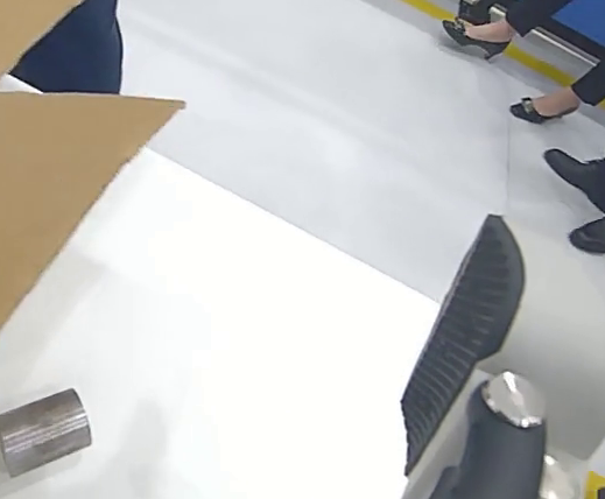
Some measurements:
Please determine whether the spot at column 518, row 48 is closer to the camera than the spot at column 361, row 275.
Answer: nope
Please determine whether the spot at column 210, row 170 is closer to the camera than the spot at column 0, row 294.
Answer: nope
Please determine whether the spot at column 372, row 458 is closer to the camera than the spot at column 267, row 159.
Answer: yep
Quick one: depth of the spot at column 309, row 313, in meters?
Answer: 0.453 meters
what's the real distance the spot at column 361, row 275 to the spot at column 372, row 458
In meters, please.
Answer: 0.143 meters
